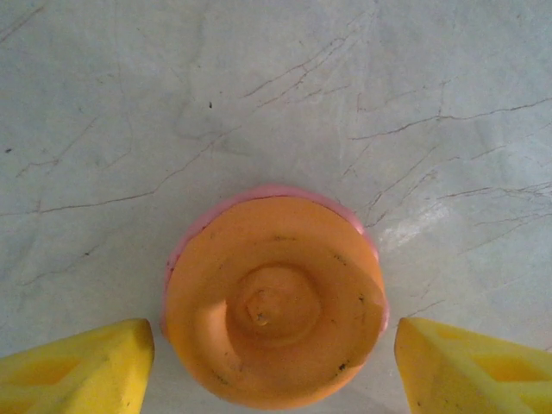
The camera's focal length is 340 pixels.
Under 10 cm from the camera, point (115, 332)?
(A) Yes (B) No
A
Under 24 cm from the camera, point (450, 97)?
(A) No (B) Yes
B
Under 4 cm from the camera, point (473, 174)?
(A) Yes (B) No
B
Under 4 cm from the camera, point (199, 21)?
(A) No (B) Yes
A
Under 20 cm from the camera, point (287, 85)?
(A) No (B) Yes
B
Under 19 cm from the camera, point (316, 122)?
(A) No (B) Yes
B
